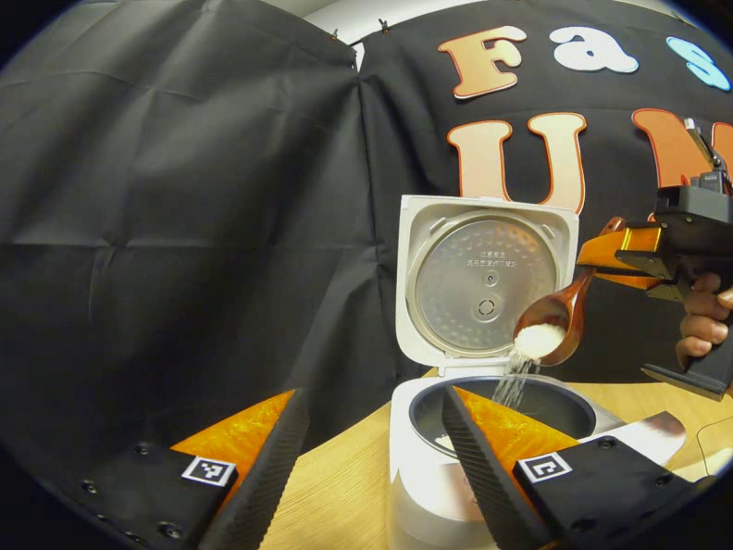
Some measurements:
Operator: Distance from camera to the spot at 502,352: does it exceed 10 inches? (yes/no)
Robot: Yes
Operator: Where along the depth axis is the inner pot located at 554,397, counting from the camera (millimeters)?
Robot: 280 millimeters
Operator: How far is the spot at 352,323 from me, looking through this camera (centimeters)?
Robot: 75.9 centimeters
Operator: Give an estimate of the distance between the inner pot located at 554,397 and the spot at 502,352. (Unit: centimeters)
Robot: 11.0 centimeters
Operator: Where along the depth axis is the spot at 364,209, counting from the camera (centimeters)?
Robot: 83.8 centimeters
